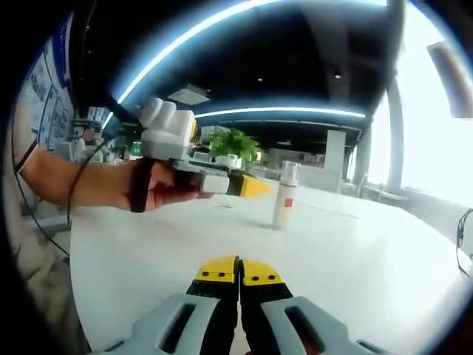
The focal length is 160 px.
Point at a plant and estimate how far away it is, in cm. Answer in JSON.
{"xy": [230, 142], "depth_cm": 91.5}
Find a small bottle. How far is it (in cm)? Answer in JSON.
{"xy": [288, 183], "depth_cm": 27.0}
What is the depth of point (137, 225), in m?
0.193
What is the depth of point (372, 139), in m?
2.819
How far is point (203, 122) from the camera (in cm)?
511.3
